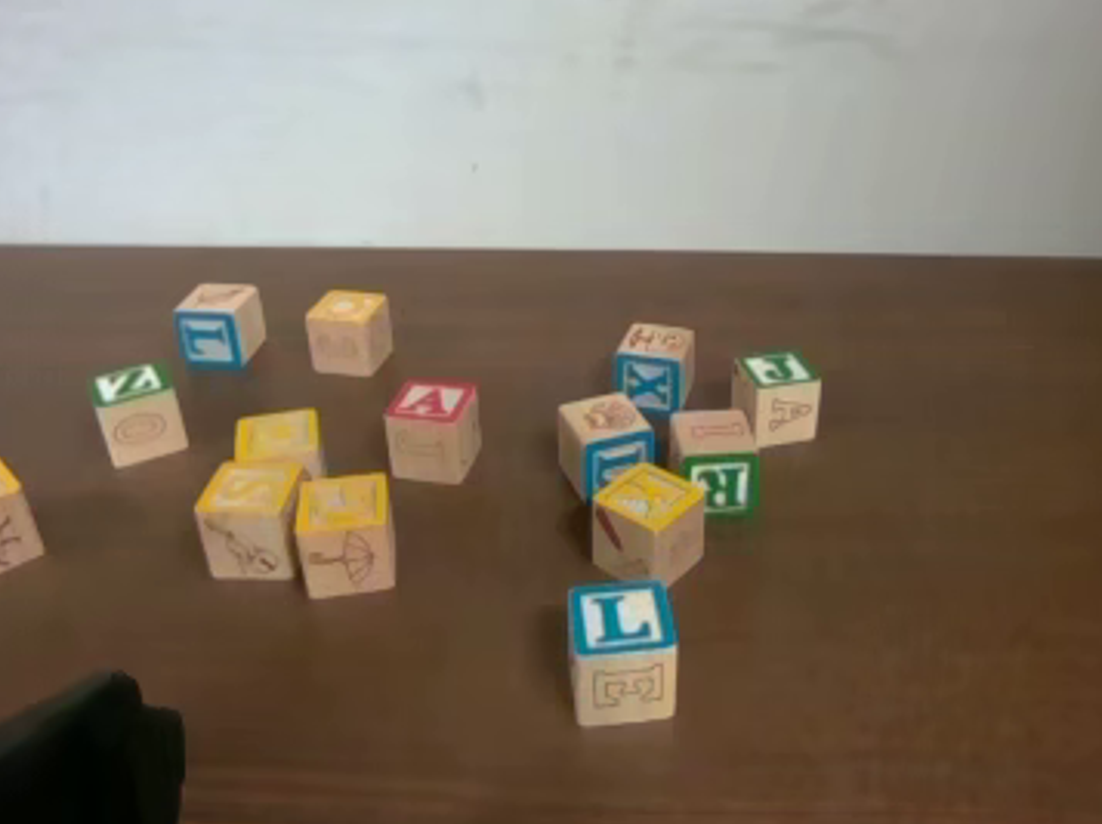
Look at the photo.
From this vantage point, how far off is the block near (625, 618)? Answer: Around 30 centimeters
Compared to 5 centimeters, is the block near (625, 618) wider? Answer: No
